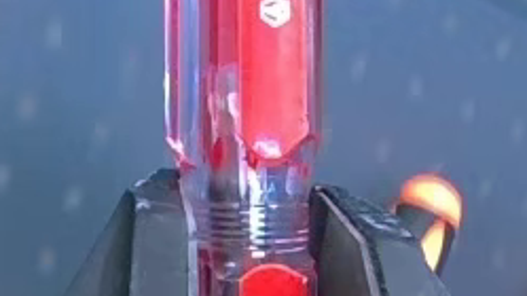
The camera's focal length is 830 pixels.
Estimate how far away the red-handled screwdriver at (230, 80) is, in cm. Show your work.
True span ≈ 2.1 cm
Endpoints: (166, 80), (318, 80)
Span in pixels = 318 - 166 = 152 px
Depth = focal length × true span / span in pixels = 830 × 2.1 / 152 = 11.5 cm
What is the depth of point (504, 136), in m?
0.29
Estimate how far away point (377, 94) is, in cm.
27.5
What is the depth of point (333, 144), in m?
0.28
